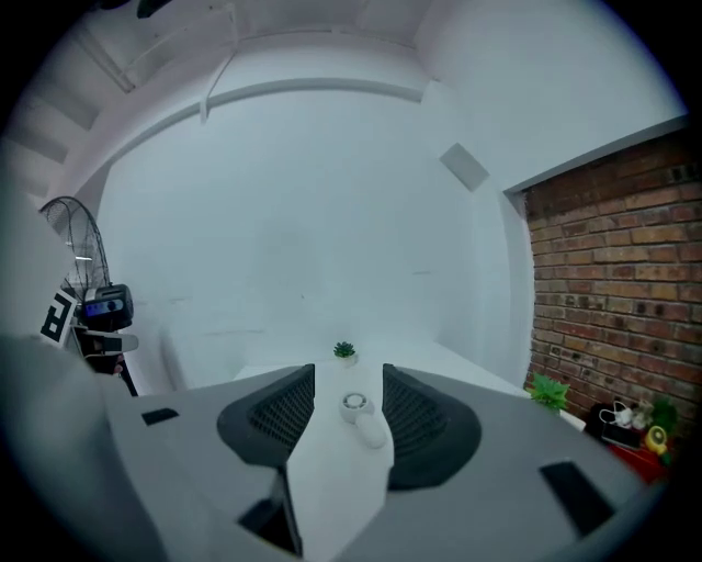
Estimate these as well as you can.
1. So is the small fan at pixel (354, 406) further from the camera than 51 cm, would you say?
(A) Yes
(B) No
B
2. Not the pixel distance, the real one: how far is the small fan at pixel (354, 406) from the spot at pixel (305, 289)?
(A) 39.4 cm
(B) 27.0 cm
(C) 18.6 cm
(D) 57.4 cm
A
3. how far away is the spot at pixel (212, 284) from the camera in this shot
(A) 86.9 cm
(B) 50.9 cm
(C) 148.4 cm
(D) 29.8 cm
B
4. Estimate the true distance between the spot at pixel (212, 284) and the spot at pixel (455, 370).
(A) 88.0 cm
(B) 61.8 cm
A
5. Range to the spot at pixel (305, 229)?
(A) 27.0 cm
(B) 56.3 cm
(C) 117.4 cm
B
6. What is the true 3D distance from the spot at pixel (381, 247) to the spot at pixel (280, 232)?
(A) 37.2 cm
(B) 55.3 cm
(C) 25.0 cm
(D) 82.2 cm
A
7. Depth estimate for the spot at pixel (381, 247), please.
(A) 273.7 cm
(B) 28.4 cm
(C) 128.6 cm
(D) 60.5 cm
D
